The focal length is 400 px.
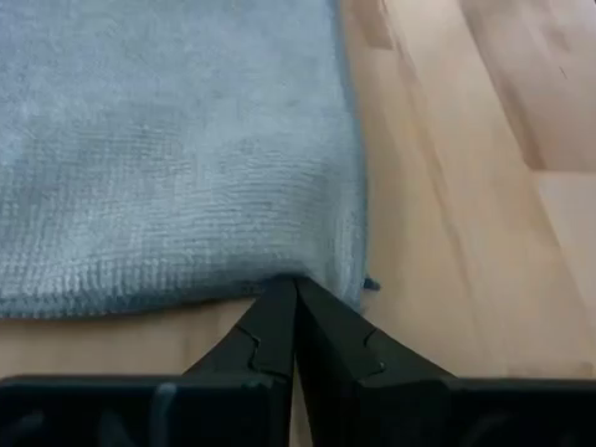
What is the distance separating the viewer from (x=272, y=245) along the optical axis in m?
0.102

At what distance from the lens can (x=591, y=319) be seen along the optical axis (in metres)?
0.136

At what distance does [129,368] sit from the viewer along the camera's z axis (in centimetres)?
9.0

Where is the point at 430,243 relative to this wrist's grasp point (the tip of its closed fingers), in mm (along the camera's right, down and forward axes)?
(41, -14, 20)

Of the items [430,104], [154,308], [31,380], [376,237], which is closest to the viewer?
[31,380]

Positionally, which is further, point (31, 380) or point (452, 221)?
point (452, 221)

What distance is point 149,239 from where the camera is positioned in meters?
0.097

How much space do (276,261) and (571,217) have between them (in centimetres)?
11.7

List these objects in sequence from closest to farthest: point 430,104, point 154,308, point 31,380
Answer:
1. point 31,380
2. point 154,308
3. point 430,104

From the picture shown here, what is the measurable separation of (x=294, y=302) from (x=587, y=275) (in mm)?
113

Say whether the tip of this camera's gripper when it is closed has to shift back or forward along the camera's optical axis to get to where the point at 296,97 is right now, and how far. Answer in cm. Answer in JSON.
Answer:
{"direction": "forward", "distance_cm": 2.3}

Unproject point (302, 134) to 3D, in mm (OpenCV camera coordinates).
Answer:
(1, -27, 122)

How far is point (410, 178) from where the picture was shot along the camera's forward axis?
0.459 ft

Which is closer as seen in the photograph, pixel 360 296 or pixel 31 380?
pixel 31 380

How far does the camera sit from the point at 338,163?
0.399 ft

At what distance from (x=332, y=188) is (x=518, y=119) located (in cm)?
10.0

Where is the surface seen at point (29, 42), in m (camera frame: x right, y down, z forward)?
(-0.084, -0.056, 0.118)

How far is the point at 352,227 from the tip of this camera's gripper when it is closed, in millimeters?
24

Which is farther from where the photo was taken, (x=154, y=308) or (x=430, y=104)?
(x=430, y=104)

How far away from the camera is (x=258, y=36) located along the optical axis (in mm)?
143

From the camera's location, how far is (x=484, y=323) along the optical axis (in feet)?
0.405

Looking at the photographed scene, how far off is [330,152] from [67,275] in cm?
7.9

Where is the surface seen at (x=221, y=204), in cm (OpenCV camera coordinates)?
(-2.0, -0.5, 10.5)

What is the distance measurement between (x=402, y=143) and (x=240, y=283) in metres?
0.081

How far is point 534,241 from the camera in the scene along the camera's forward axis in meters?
0.143

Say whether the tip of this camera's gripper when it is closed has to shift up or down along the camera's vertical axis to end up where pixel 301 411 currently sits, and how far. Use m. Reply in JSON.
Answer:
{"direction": "down", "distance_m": 0.026}
